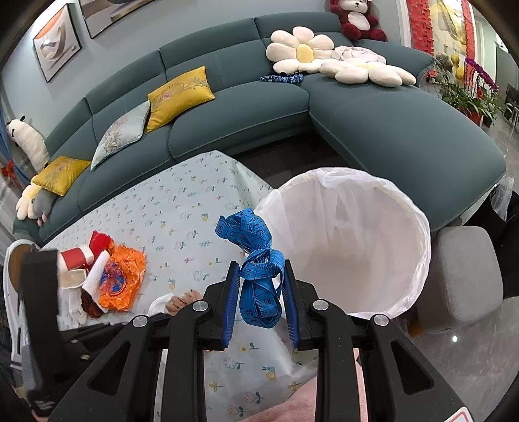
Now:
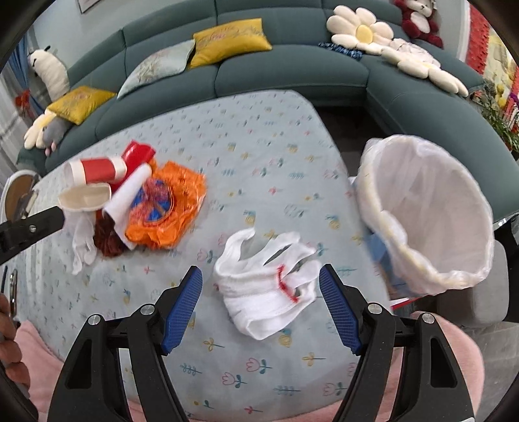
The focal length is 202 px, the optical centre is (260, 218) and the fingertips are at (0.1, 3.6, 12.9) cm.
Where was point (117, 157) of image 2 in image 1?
[85, 246]
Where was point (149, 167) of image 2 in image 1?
[107, 252]
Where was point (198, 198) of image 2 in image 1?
[138, 274]
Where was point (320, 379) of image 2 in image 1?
[225, 402]
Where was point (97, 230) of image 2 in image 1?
[83, 300]
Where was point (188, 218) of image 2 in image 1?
[135, 288]
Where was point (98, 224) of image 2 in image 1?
[83, 296]
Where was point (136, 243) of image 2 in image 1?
[107, 308]
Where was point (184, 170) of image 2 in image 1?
[131, 251]
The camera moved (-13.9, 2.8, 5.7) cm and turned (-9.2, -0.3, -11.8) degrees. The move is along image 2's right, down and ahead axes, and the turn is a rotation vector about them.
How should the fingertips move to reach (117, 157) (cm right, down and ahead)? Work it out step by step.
Match in image 1: (85, 246)
Lens distortion: too large to triangulate
Depth by eye ≈ 23.2 cm
Right of the camera ≈ -21.0 cm
Down from the camera ≈ -8.9 cm
Offset = (right, down, depth) − fingertips = (-21.0, -8.9, 23.2) − (0.1, 3.6, 12.9) = (-21.1, -12.5, 10.3) cm
If I closed now, would that point be between the fingertips? no
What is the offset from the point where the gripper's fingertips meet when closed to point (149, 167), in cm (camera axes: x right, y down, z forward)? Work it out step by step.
Match in image 1: (107, 252)
Lens distortion: too large to triangulate
Depth by eye ≈ 24.9 cm
Right of the camera ≈ -15.8 cm
Down from the camera ≈ -7.2 cm
Offset = (right, down, depth) − fingertips = (-15.8, -7.2, 24.9) − (0.1, 3.6, 12.9) = (-15.9, -10.8, 12.0) cm
If I closed now, would that point be between the fingertips? no
